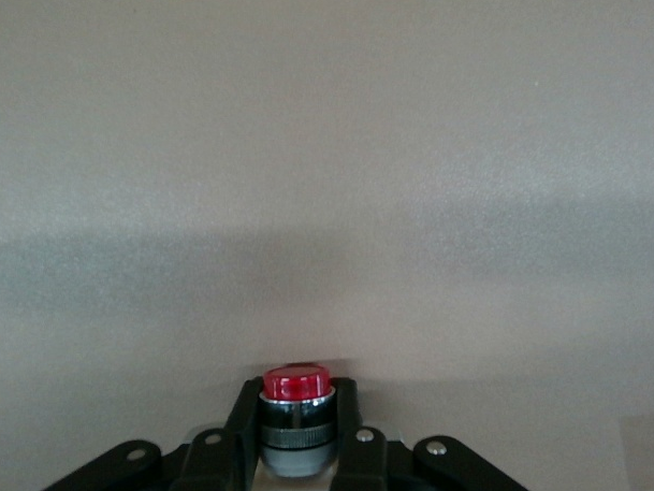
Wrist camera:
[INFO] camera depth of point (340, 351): 15.4 cm.
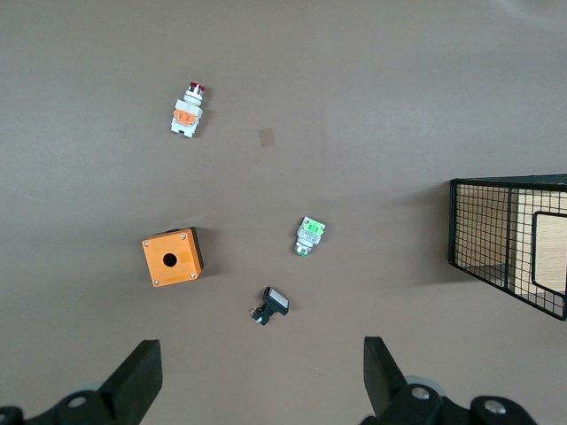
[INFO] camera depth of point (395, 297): 63.3 cm.
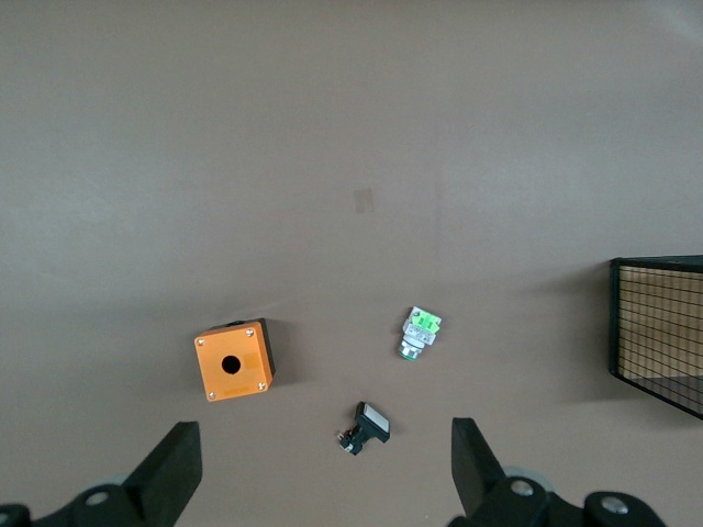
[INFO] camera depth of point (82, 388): 54.4 cm.
